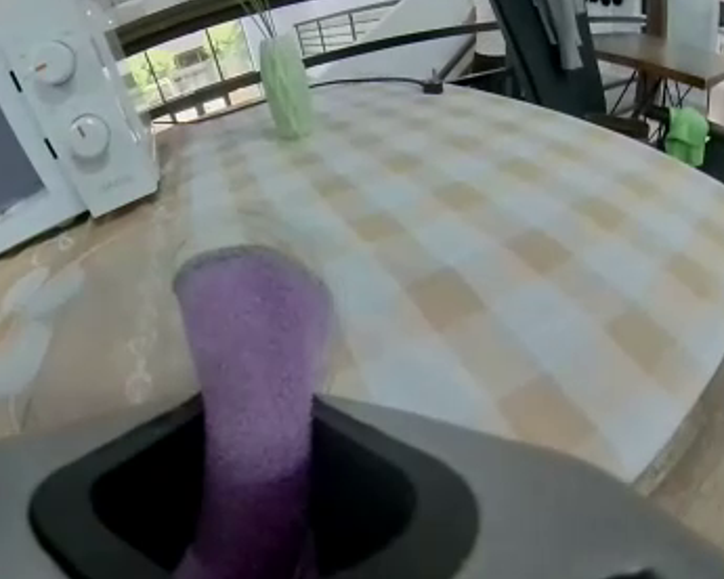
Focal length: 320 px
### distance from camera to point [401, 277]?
17.4 cm

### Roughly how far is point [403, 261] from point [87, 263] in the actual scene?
26.0 cm

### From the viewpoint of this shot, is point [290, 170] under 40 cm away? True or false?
true

